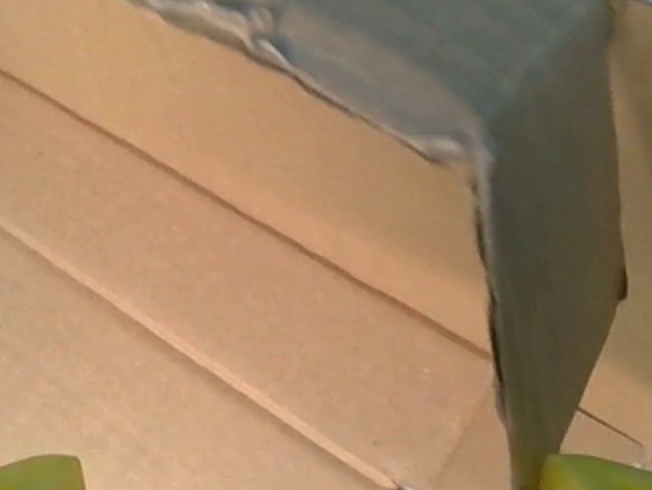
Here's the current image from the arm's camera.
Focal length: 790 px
> What is the Euclidean distance between the point at column 173, row 307 and the point at column 641, row 405?
A) 40 cm B) 9 cm C) 15 cm D) 24 cm
C
> depth of the point at column 195, row 391
A) 50 cm B) 26 cm
B
> Of the two, the point at column 641, row 405 and the point at column 99, row 289, which one is farther back?
A) the point at column 641, row 405 B) the point at column 99, row 289
B
> Guess how far the point at column 173, row 307 is from the lens.
A) 94 cm B) 14 cm C) 27 cm D) 50 cm
C
